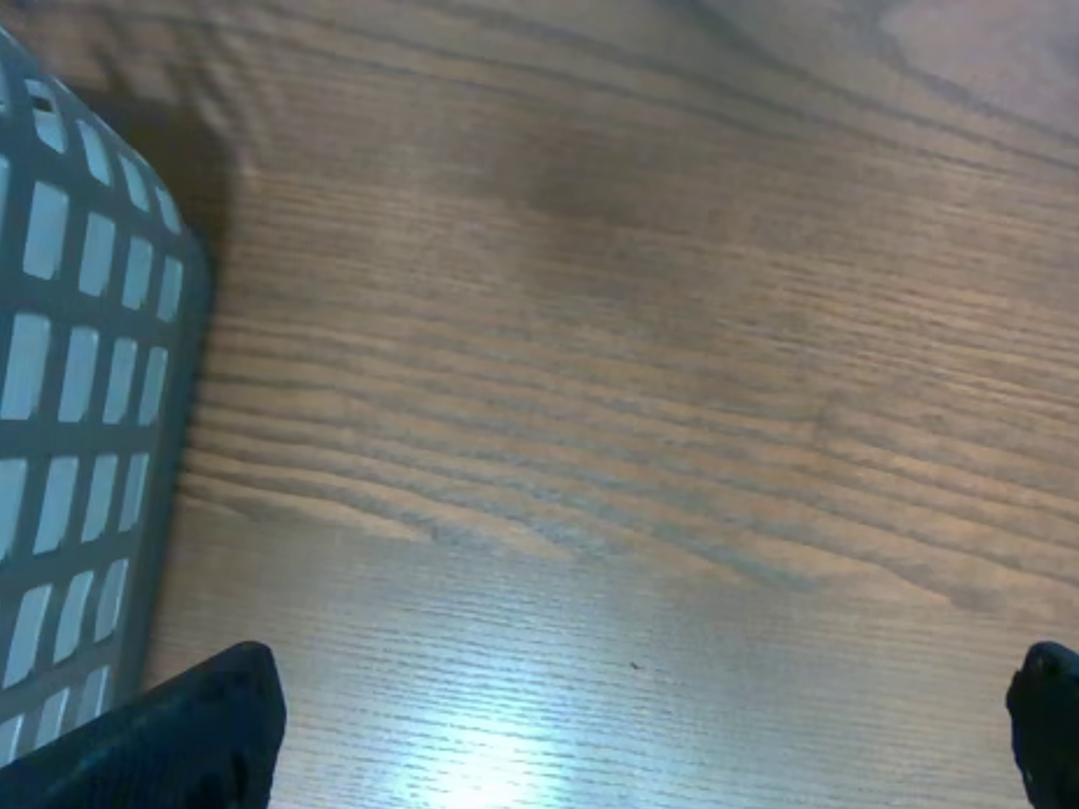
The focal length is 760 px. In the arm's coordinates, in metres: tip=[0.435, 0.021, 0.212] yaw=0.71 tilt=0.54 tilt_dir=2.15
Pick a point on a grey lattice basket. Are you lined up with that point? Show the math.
Grey lattice basket: at (45, 264)
Going straight down, the gripper lands at: (594, 545)
Error right in the image ~ -0.141 m
Error up in the image ~ 0.079 m
Image right, in the arm's axes = (cos(yaw), sin(yaw)) = (cos(0.71), sin(0.71)) = (0.758, 0.652)
Image up, in the arm's axes = (-sin(yaw), cos(yaw)) = (-0.652, 0.758)
Move = error right * image right + error up * image up = -0.141 * (0.758, 0.652) + 0.079 * (-0.652, 0.758) = (-0.158, -0.032) m
New position = tip + move = (0.435, 0.021) + (-0.158, -0.032) = (0.277, -0.011) m
Distance to move = sqrt((-0.158)**2 + (-0.032)**2) = 0.161 m
Lined up (within 0.02 m)? 0.161 >= 0.02, so no
